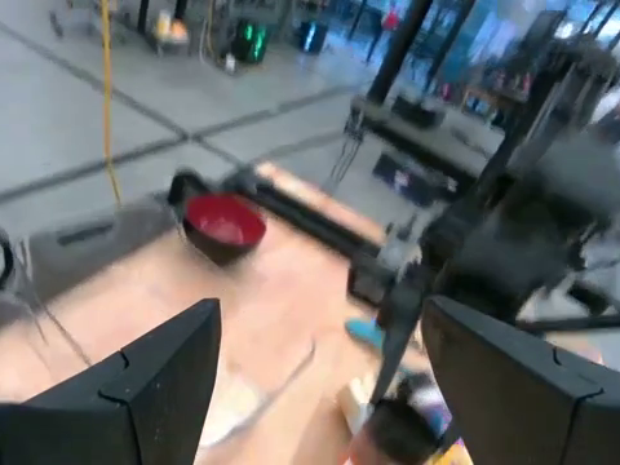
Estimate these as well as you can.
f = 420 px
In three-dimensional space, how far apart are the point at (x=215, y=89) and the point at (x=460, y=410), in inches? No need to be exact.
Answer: 155 in
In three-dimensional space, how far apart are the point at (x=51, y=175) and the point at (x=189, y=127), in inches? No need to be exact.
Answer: 46 in
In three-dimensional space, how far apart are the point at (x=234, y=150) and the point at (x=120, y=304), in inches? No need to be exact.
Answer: 99 in
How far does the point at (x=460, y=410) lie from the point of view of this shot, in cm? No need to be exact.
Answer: 9 cm
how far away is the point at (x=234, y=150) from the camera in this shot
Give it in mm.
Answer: 2858 mm
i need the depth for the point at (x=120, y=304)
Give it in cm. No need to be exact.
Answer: 46 cm
